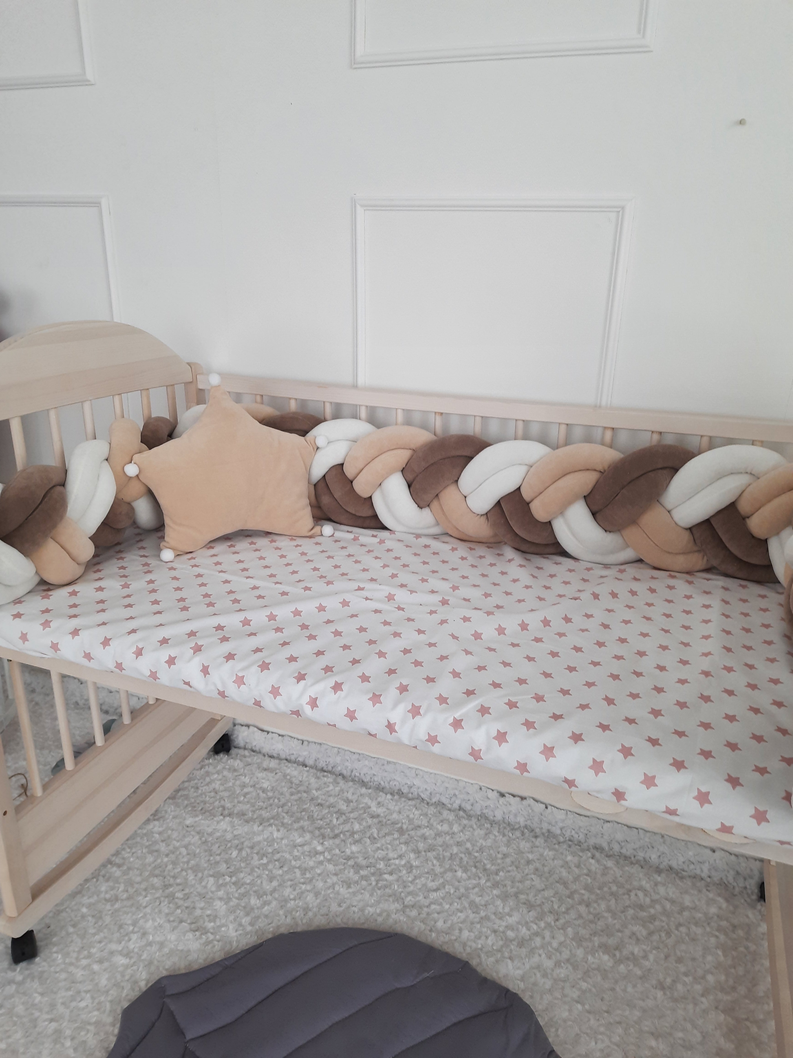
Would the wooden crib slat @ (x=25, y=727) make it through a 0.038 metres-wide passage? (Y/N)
Y

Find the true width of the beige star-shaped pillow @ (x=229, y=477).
roughly 0.31 metres

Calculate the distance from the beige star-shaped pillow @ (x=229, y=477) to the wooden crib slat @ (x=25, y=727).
roughly 0.57 metres

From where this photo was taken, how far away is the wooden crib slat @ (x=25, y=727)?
roughly 1.61 metres

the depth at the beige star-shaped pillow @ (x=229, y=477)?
roughly 1.64 metres

